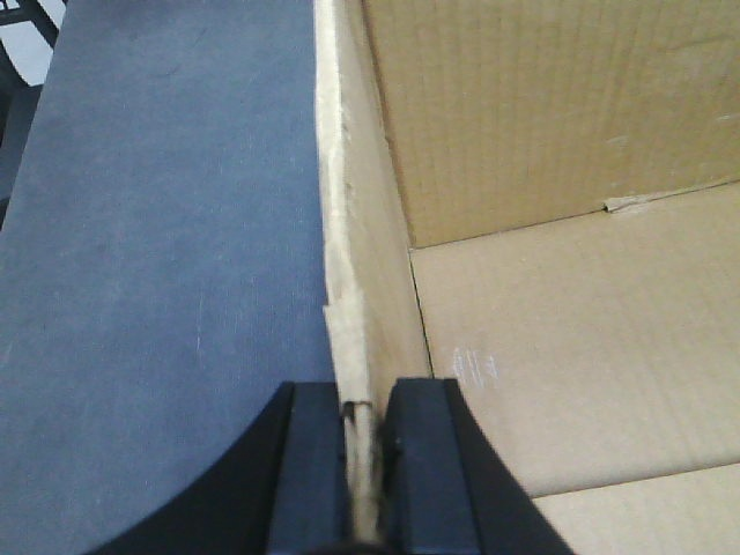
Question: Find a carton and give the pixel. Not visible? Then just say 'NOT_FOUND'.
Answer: (555, 346)

